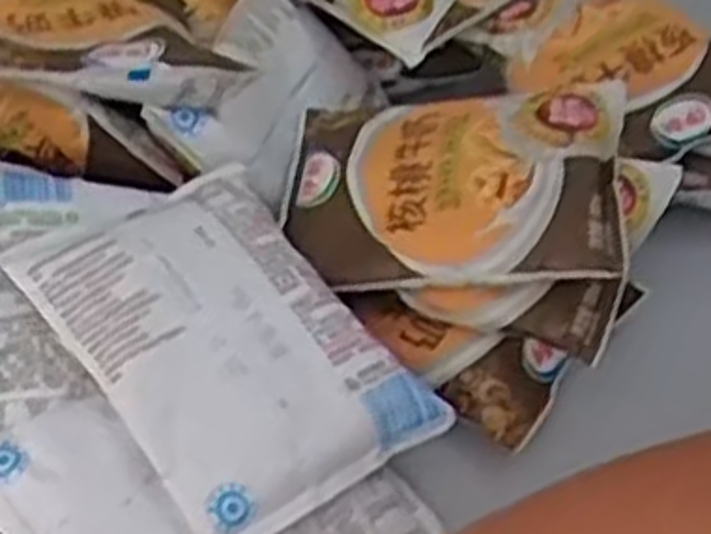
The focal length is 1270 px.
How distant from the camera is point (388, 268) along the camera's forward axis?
17.84 inches

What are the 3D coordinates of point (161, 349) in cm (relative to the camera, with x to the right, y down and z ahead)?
(-6.1, 2.6, 40.2)

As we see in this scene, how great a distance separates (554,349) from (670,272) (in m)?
0.112

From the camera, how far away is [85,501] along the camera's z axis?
386 mm

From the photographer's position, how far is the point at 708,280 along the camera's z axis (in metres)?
0.537

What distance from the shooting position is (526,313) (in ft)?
1.465

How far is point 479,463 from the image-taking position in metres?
0.449

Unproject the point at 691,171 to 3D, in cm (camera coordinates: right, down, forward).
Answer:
(13.7, -3.9, 51.8)

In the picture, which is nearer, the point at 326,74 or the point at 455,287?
the point at 455,287

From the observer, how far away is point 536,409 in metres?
0.456

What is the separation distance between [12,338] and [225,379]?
7.7 centimetres

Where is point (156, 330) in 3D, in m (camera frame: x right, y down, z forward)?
(-0.063, 0.020, 0.405)

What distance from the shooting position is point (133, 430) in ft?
1.287

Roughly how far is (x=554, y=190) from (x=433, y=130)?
0.058 m

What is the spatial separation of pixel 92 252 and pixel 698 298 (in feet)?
0.864

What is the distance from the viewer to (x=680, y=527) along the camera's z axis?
12.31 inches

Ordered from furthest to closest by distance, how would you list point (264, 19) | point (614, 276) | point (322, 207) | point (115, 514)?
point (264, 19) > point (322, 207) > point (614, 276) > point (115, 514)

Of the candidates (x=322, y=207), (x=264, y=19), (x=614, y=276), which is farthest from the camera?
(x=264, y=19)

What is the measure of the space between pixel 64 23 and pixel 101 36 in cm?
1.8

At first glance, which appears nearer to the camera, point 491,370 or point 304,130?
point 491,370

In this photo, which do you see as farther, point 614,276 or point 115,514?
point 614,276

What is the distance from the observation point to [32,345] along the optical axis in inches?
16.61
